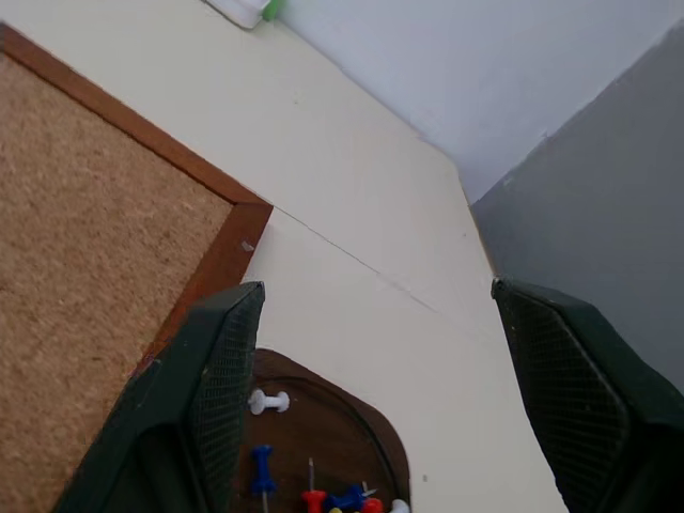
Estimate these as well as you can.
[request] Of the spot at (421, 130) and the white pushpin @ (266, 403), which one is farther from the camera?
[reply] the spot at (421, 130)
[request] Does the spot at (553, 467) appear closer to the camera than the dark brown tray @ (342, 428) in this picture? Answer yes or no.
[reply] yes
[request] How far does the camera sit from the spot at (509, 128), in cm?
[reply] 62.8 cm
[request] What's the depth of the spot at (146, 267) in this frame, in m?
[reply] 0.156 m
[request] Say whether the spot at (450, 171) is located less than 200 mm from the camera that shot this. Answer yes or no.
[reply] no
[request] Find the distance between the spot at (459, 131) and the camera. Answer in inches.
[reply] 24.8 in
